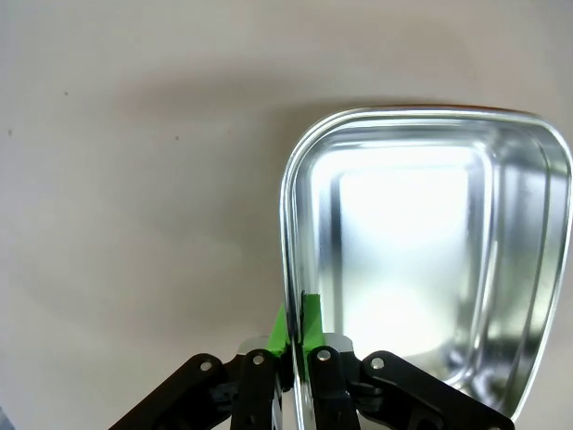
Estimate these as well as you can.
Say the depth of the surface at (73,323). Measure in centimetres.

18cm

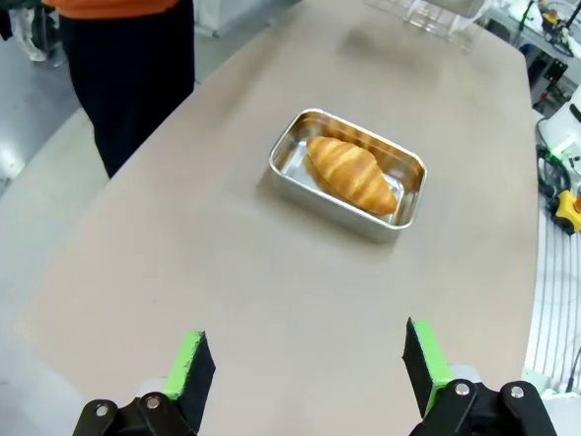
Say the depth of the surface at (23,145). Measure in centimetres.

138cm

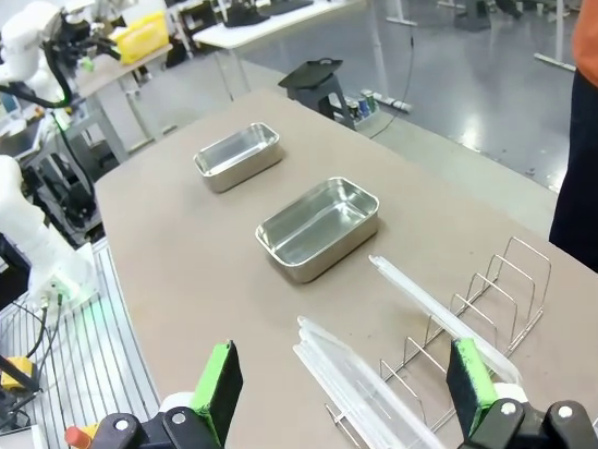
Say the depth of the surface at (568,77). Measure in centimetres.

209cm

